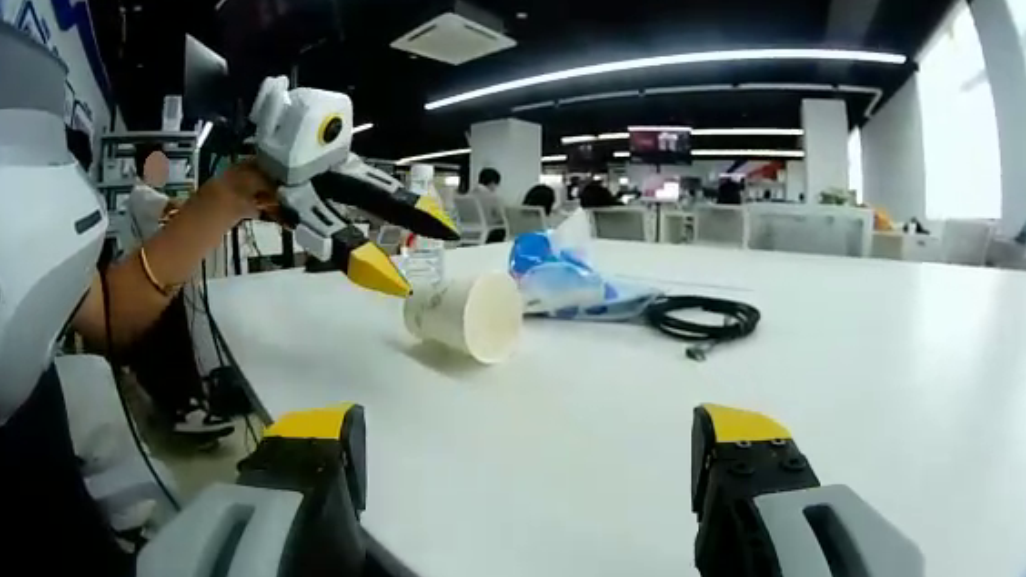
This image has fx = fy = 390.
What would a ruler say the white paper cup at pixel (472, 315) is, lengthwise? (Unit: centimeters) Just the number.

10.4

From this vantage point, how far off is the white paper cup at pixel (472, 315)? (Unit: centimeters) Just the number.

29.3

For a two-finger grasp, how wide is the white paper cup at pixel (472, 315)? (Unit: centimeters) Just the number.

5.7

